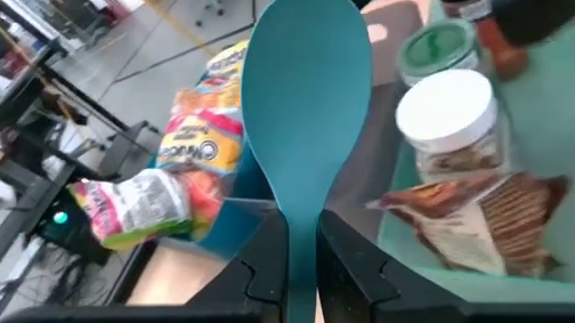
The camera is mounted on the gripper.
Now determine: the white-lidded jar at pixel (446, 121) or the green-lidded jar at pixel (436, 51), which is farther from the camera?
The green-lidded jar
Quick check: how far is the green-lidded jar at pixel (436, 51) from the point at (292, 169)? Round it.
Roughly 0.16m
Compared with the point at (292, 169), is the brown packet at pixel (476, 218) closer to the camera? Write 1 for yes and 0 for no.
0
